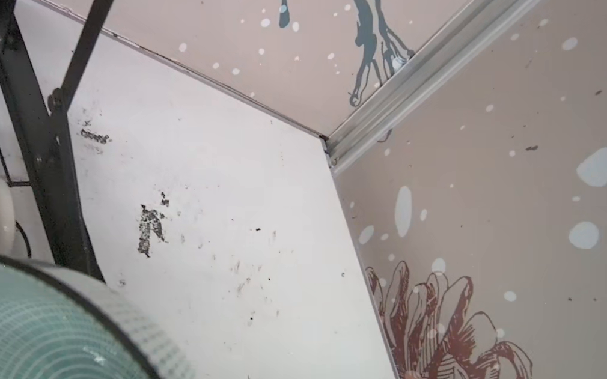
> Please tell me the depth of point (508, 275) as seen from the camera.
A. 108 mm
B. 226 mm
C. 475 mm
C.
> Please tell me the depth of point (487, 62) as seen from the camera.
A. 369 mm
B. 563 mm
B.
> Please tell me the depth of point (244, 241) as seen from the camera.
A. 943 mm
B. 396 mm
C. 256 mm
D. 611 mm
B.
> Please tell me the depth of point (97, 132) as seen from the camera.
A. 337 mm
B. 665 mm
A.
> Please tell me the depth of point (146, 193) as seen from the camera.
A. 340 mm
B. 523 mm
A.
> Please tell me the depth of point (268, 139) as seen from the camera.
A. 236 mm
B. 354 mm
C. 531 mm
C.
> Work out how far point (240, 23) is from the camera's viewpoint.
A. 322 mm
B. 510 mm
B.
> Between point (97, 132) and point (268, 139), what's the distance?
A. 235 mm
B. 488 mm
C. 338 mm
A.
